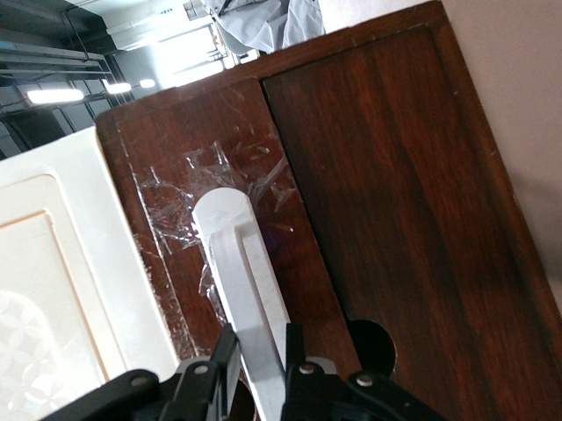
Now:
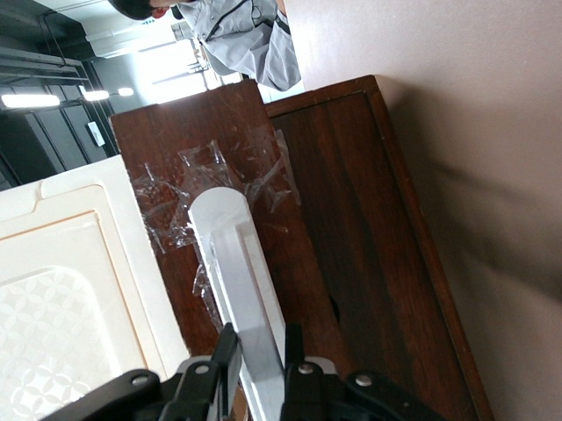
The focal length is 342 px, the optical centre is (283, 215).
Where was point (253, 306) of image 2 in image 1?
moved
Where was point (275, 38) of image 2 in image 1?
[294, 5]
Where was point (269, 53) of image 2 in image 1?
[287, 23]
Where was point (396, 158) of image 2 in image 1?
[476, 122]
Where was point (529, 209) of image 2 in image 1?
out of view
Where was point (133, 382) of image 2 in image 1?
on the gripper
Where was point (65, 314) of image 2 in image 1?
[12, 355]
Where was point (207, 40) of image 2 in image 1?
[220, 15]
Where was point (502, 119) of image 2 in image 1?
out of view
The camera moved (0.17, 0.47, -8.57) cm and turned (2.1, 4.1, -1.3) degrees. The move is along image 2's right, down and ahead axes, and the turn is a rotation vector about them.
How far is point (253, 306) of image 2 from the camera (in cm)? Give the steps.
In image 1: it moved, so can't triangulate
Depth ≈ 14.7 cm
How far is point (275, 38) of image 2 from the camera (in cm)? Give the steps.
In image 1: (294, 5)
Lens distortion: small
Without the rotation = (294, 5) rotated by (-2.1, -4.1, 1.3) degrees = (274, 22)
Parallax in y = 22 − 38 = -16 px
Pixels from centre = 22 − 215 = -193 px
Depth = (focal length × move down − pixels from centre × move ahead) / parallax = (342 × 0.47 − (-193) × (-8.57)) / (-16) = (160.74 − 1654.01) / (-16) = -1493.27 / (-16) = 93.3 cm
